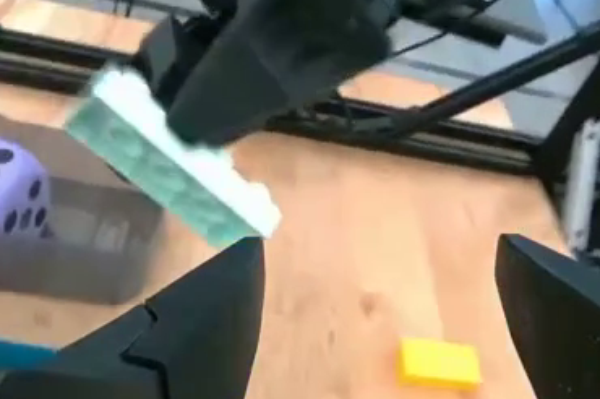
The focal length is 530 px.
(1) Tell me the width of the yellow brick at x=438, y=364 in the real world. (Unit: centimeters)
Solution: 3.5 cm or so.
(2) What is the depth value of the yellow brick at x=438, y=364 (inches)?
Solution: That's 16.9 in.
